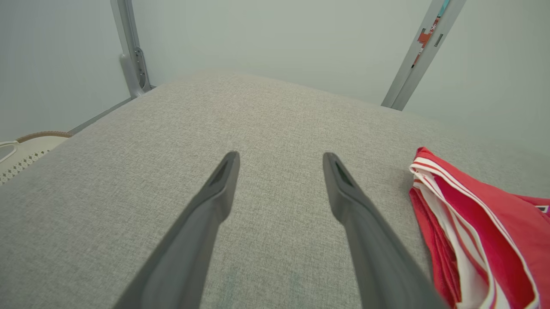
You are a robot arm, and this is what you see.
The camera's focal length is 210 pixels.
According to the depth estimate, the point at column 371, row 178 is 10 inches from the camera.
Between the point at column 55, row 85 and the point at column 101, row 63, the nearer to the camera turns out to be the point at column 55, row 85.
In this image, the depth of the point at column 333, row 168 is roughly 4 inches.
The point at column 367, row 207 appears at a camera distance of 3 inches.
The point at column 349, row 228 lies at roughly 3 inches from the camera.
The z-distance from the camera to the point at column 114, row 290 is 6 inches.
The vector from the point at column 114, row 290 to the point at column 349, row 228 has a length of 7 inches.
